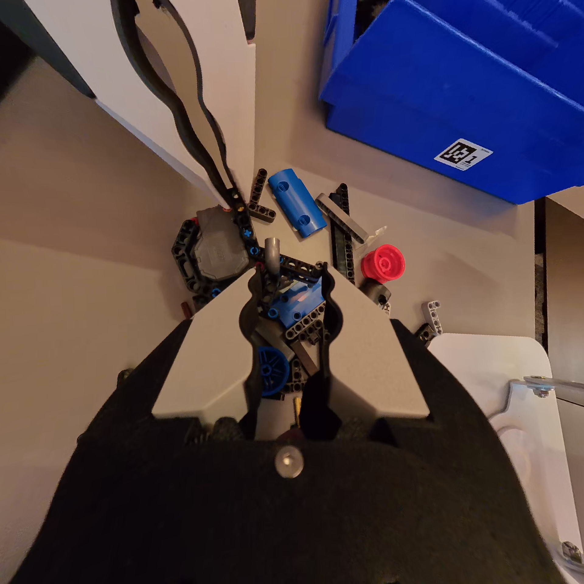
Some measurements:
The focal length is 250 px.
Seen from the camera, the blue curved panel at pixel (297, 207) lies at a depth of 7.8 inches.
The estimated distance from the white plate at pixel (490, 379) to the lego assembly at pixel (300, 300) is 8.1 inches.
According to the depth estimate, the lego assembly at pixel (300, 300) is 7.3 inches from the camera.
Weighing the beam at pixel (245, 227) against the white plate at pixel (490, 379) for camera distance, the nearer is the beam.
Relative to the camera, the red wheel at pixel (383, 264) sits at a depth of 8.3 inches.
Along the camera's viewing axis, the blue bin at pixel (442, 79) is 6.7 inches out.
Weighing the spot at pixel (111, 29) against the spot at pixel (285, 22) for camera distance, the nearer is the spot at pixel (111, 29).
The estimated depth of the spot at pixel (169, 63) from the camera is 7.7 inches.
